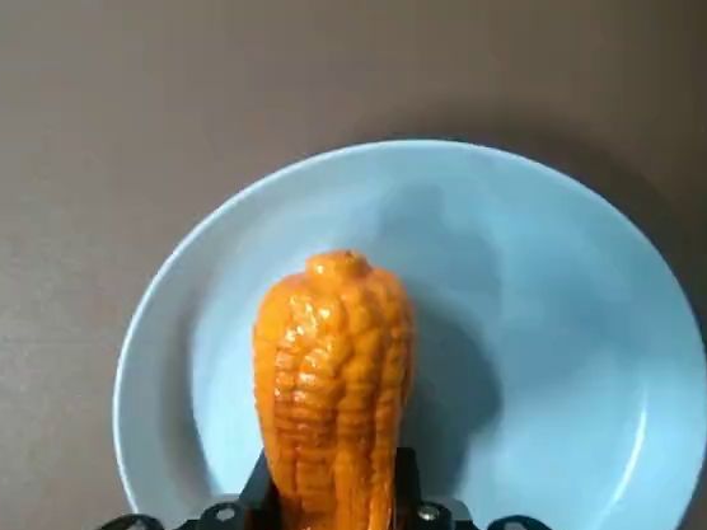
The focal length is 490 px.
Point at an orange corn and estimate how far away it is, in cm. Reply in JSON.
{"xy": [333, 332], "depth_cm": 11.5}
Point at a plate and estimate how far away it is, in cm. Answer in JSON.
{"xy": [560, 406], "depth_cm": 16.7}
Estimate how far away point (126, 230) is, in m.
0.156
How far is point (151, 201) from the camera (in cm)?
15.3
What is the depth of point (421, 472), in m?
0.174
